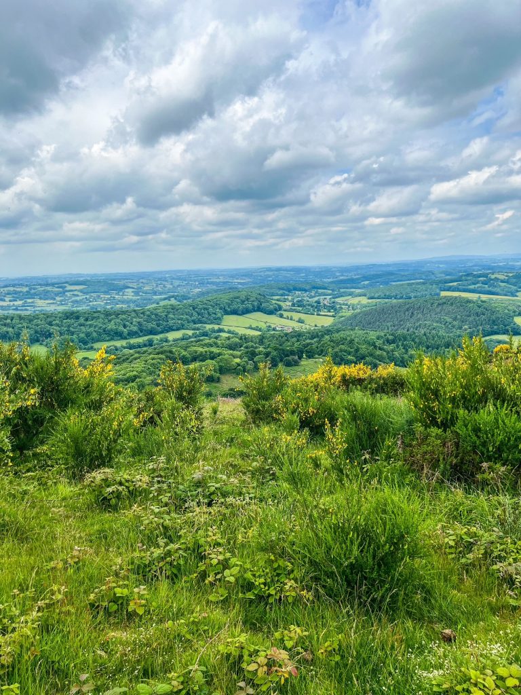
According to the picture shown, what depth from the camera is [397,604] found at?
259cm

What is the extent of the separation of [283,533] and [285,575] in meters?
0.42

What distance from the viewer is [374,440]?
6.03 metres

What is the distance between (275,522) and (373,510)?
38.9 inches

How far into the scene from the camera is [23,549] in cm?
322

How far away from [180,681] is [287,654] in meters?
0.63

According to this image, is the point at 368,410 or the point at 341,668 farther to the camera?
the point at 368,410

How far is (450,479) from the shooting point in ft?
16.1

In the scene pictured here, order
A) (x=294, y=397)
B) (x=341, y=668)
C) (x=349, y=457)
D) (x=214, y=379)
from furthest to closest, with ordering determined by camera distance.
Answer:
1. (x=214, y=379)
2. (x=294, y=397)
3. (x=349, y=457)
4. (x=341, y=668)

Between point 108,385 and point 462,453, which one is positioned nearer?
point 462,453

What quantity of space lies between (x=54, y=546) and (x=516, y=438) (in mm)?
5535

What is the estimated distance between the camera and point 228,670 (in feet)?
6.83

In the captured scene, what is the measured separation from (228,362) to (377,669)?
69.5 meters

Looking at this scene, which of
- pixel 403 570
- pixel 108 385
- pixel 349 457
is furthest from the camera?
pixel 108 385

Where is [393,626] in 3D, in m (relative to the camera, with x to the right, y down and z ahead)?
(0.94, 1.97, 2.46)

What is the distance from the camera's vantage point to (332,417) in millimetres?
9320

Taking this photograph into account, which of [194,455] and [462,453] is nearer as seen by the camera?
[462,453]

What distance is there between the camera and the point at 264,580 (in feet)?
9.24

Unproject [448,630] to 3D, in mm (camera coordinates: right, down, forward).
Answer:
(1276, 1916, 2355)

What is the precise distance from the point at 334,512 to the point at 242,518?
1.17 m

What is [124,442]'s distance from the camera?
654 cm

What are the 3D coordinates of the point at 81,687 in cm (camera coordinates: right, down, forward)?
(-99, 187, 191)

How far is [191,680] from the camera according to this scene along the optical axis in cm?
200
